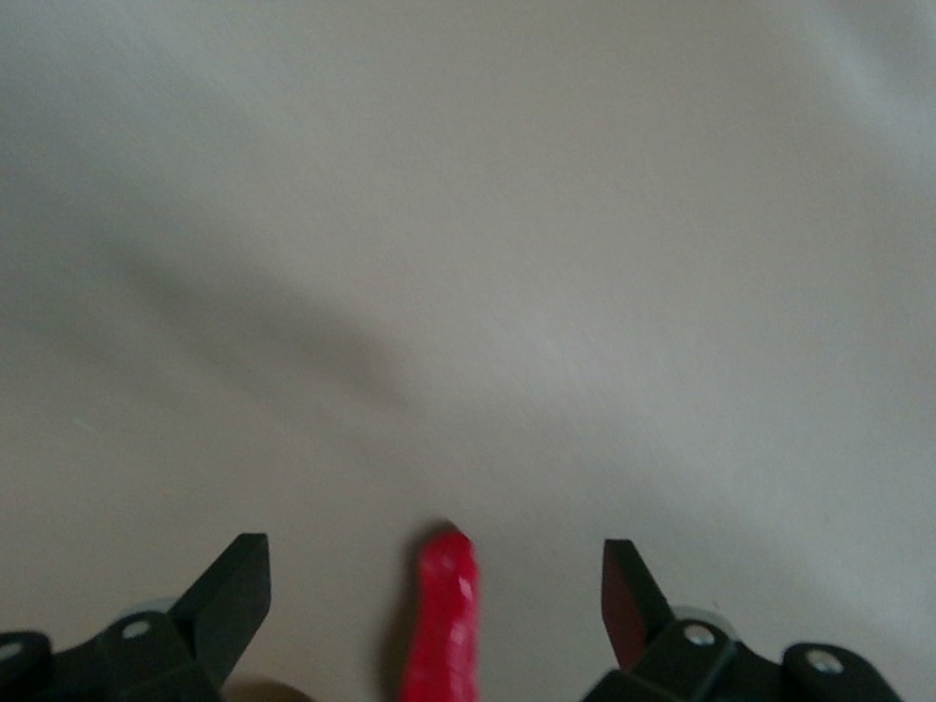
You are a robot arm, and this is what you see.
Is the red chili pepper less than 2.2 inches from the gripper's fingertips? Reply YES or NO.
NO
